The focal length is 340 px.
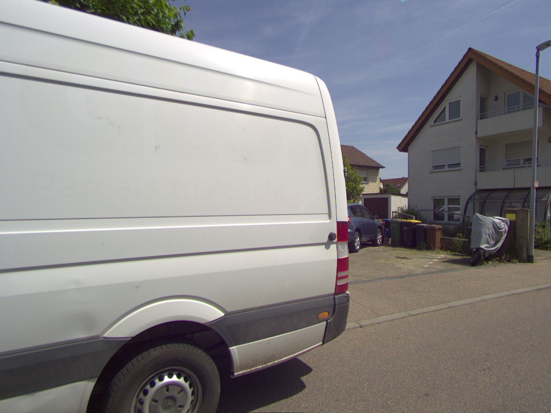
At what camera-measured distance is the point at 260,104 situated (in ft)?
8.10

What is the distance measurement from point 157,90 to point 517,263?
10.7 meters

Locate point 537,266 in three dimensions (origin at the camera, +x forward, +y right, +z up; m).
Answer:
(9.06, 7.06, -1.56)

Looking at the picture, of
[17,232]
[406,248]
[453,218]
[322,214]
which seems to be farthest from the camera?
[453,218]

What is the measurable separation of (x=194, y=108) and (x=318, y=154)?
1023mm

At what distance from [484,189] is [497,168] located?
1928mm

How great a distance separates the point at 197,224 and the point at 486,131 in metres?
20.0

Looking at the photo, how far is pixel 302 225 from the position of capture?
2572mm

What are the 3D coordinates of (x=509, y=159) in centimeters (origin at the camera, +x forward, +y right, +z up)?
(1980, 1376, 264)

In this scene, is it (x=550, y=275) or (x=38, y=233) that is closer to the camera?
(x=38, y=233)

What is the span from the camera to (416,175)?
2152 cm

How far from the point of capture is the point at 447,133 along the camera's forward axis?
64.6ft

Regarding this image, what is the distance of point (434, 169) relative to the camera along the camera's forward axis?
67.1ft

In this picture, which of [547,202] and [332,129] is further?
[547,202]

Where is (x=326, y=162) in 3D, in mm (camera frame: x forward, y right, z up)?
(2752, 415, 343)

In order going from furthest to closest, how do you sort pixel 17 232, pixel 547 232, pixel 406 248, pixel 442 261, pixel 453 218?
pixel 453 218, pixel 547 232, pixel 406 248, pixel 442 261, pixel 17 232

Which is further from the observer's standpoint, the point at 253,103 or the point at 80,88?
the point at 253,103

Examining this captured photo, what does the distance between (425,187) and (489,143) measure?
13.3 feet

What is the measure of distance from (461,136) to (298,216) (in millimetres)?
19719

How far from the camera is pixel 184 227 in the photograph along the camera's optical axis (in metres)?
2.10

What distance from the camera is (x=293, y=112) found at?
2631 mm

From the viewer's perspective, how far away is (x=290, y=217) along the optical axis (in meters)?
2.54

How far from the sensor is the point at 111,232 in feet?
6.23
